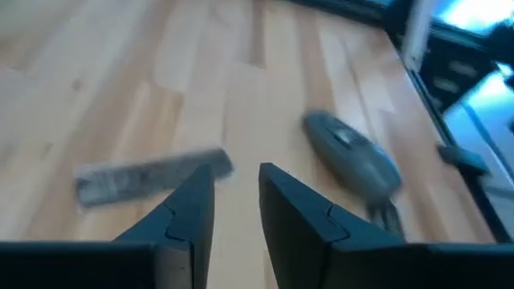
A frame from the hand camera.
hand-frame displacement to the silver sachet - 6 centimeters left, 8 centimeters down, 13 centimeters forward
